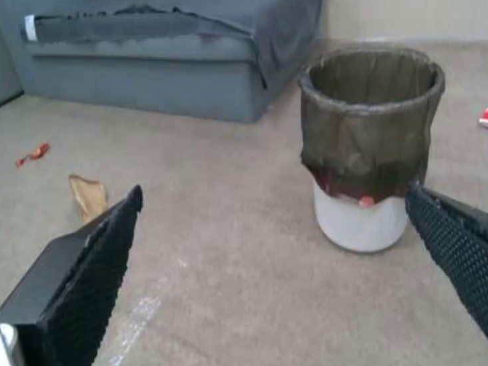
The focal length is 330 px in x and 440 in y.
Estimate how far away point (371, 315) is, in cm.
54.6
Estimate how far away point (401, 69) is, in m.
0.634
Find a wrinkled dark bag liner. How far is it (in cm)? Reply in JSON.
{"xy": [368, 148], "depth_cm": 49.1}
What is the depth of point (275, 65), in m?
1.162
